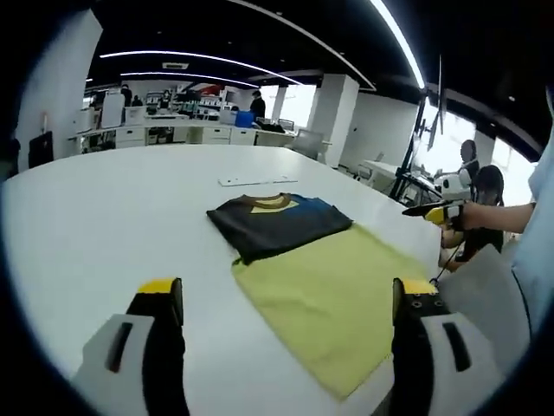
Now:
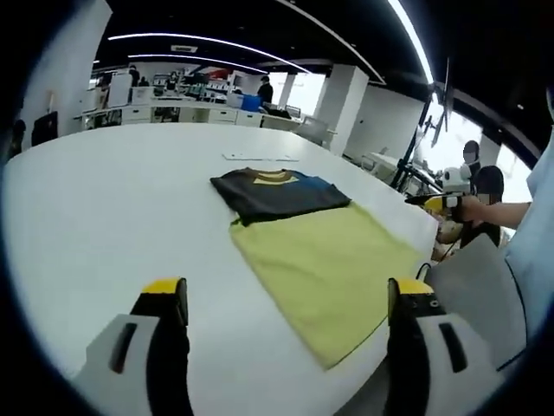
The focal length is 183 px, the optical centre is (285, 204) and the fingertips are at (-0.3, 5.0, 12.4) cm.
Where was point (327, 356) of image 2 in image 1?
[339, 389]
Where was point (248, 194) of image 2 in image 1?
[247, 228]
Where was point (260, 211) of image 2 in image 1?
[262, 248]
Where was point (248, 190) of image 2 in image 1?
[246, 222]
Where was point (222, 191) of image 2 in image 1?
[219, 226]
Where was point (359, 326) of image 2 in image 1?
[368, 356]
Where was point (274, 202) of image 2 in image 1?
[275, 233]
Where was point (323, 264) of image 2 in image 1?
[329, 298]
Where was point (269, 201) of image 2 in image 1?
[269, 233]
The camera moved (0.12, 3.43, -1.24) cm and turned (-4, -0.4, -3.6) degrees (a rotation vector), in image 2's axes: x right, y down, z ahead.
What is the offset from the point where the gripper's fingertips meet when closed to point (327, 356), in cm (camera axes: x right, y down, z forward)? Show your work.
In image 1: (339, 389)
Lens distortion: too large to triangulate
Estimated depth ~ 13.7 cm
Right of the camera ~ 4.4 cm
Down from the camera ~ 15.8 cm
From the fingertips = (right, down, depth) - fingertips = (4.4, 15.8, 13.7) - (-0.3, 5.0, 12.4) = (4.7, 10.8, 1.3) cm
If I closed now, would that point be between the fingertips? no
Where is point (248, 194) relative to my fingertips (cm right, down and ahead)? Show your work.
In image 1: (247, 228)
Lens distortion: small
Corrected for the turn = (247, 228) rotated by (4, 0.4, 3.6) degrees = (248, 213)
Parallax in y = 213 - 194 = 19 px
Pixels from centre = 213 - 204 = 9 px
Depth = (focal length * move down - pixels from centre * move ahead) / parallax = (183 * 3.43 - 9 * (-1.24)) / 19 = (627.69 - (-11.16)) / 19 = 638.85 / 19 = 33.6 cm
Right of the camera = (x - centre x) * depth / focal length = (248 - 285) * 33.6 / 183 = -6.8 cm
Down from the camera = (y - centre y) * depth / focal length = (194 - 204) * 33.6 / 183 = -1.8 cm
From the fingertips = (right, down, depth) - fingertips = (-6.8, -1.8, 33.6) - (-0.3, 5.0, 12.4) = (-6.5, -6.8, 21.2) cm
If I closed now, would that point be between the fingertips? no
